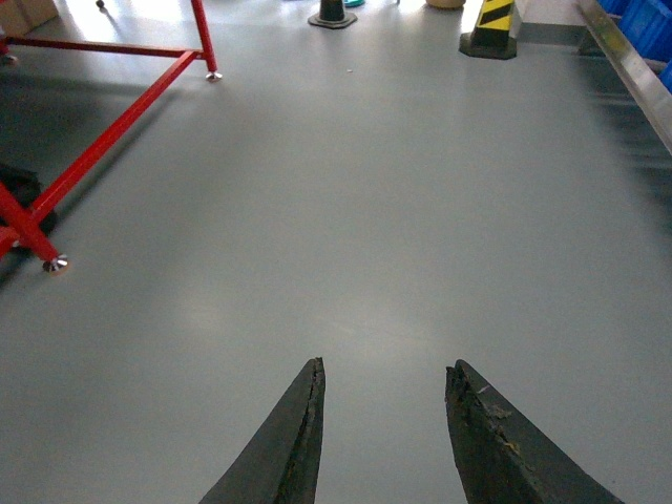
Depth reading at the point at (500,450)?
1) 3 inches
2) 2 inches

1) 3 inches

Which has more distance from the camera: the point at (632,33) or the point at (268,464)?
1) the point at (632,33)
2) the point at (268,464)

1) the point at (632,33)

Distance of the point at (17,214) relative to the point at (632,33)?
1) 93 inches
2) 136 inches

1) 93 inches

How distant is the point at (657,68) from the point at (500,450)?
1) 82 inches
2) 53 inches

1) 82 inches

